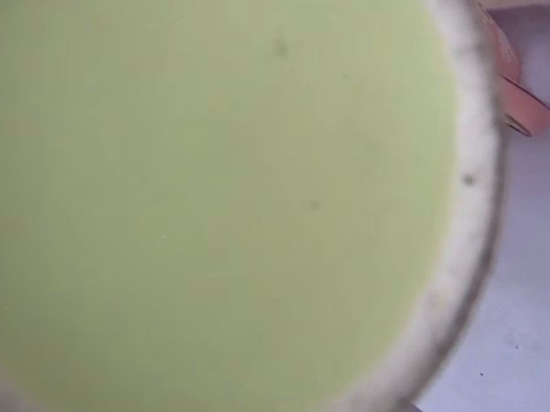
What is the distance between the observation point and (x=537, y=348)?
0.820 feet

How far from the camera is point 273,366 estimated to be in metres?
0.067

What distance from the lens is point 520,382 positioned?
25.3 centimetres

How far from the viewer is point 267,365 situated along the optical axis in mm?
67

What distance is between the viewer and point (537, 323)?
252mm
